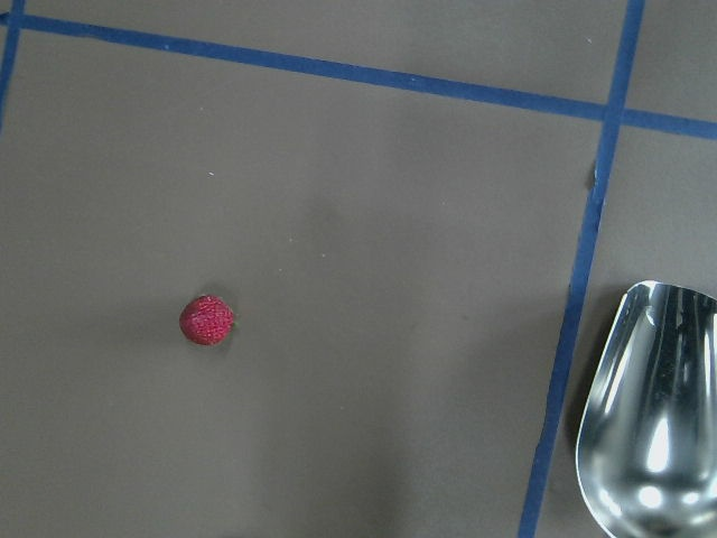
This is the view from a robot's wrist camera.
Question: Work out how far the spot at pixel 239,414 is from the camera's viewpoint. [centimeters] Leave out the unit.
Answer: 33.6

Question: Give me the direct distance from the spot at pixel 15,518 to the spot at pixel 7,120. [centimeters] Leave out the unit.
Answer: 27.4

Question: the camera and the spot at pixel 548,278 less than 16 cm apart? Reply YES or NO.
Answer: NO

